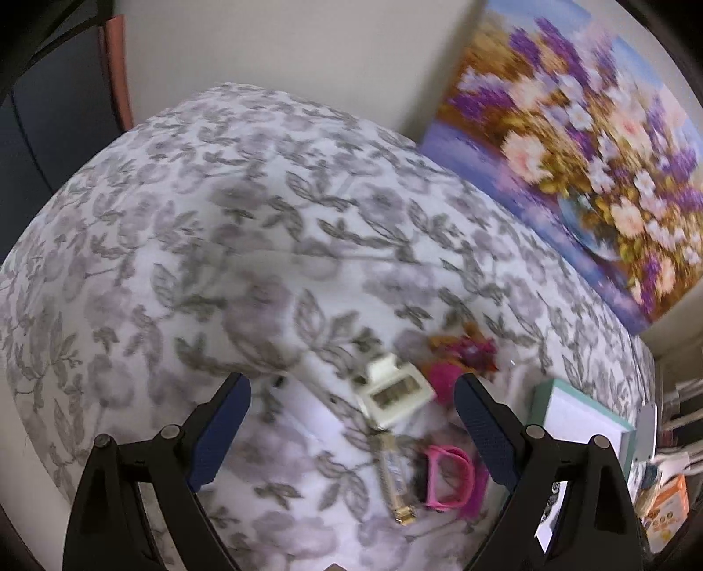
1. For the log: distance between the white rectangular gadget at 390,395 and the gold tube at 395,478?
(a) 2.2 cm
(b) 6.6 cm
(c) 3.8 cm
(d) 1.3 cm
(b)
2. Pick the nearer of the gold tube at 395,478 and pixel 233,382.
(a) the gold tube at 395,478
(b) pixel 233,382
(b)
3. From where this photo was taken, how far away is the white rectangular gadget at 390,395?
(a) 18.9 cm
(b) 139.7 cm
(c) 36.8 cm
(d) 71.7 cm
(a)
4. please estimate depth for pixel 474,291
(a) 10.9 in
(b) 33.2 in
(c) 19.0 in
(a)
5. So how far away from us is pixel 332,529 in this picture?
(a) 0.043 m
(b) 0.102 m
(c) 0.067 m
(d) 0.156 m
(d)
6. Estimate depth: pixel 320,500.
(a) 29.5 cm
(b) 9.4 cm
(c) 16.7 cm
(c)
